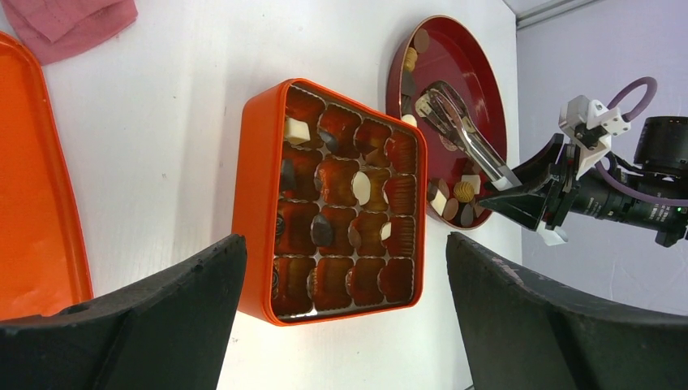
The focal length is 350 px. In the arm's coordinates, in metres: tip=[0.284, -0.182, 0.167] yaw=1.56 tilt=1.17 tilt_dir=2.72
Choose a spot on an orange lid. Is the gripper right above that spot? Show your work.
Orange lid: pixel (44, 266)
Spot straight below the gripper: (201, 241)
Gap right in the image ~ -0.089 m
Gap up in the image ~ -0.014 m
Image right, in the arm's axes = (cos(yaw), sin(yaw)) = (cos(1.56), sin(1.56)) = (0.011, 1.000)
Image up, in the arm's axes = (-sin(yaw), cos(yaw)) = (-1.000, 0.011)
Move = gap right * image right + gap up * image up = -0.089 * (0.011, 1.000) + (-0.014) * (-1.000, 0.011) = (0.013, -0.089) m
Goal = tip + move = (0.284, -0.182) + (0.013, -0.089) = (0.297, -0.271) m
Distance to move = sqrt(0.013**2 + (-0.089)**2) = 0.090 m
Lined up (within 0.02 m)? 0.090 >= 0.02, so no
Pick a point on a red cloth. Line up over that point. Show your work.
Red cloth: pixel (63, 28)
Spot straight below the gripper: (201, 241)
Gap right in the image ~ -0.091 m
Gap up in the image ~ 0.124 m
Image right, in the arm's axes = (cos(yaw), sin(yaw)) = (cos(1.56), sin(1.56)) = (0.011, 1.000)
Image up, in the arm's axes = (-sin(yaw), cos(yaw)) = (-1.000, 0.011)
Move = gap right * image right + gap up * image up = -0.091 * (0.011, 1.000) + 0.124 * (-1.000, 0.011) = (-0.125, -0.090) m
Goal = tip + move = (0.284, -0.182) + (-0.125, -0.090) = (0.159, -0.272) m
Distance to move = sqrt((-0.125)**2 + (-0.090)**2) = 0.154 m
Lined up already (within 0.02 m)? 0.154 >= 0.02, so no
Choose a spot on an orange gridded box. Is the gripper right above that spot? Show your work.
Orange gridded box: pixel (311, 283)
Spot straight below the gripper: (201, 241)
Gap right in the image ~ 0.074 m
Gap up in the image ~ -0.034 m
Image right, in the arm's axes = (cos(yaw), sin(yaw)) = (cos(1.56), sin(1.56)) = (0.011, 1.000)
Image up, in the arm's axes = (-sin(yaw), cos(yaw)) = (-1.000, 0.011)
Move = gap right * image right + gap up * image up = 0.074 * (0.011, 1.000) + (-0.034) * (-1.000, 0.011) = (0.035, 0.074) m
Goal = tip + move = (0.284, -0.182) + (0.035, 0.074) = (0.319, -0.108) m
Distance to move = sqrt(0.035**2 + 0.074**2) = 0.082 m
Lined up (within 0.02 m)? 0.082 >= 0.02, so no
